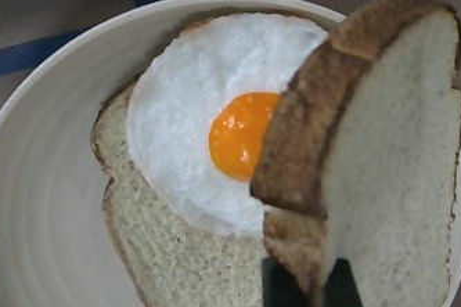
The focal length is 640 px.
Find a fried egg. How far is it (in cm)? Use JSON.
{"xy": [204, 100], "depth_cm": 23.3}
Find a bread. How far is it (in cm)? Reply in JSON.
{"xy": [357, 163], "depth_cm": 14.6}
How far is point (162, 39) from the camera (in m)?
0.238
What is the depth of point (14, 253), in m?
0.251
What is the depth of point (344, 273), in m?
0.148
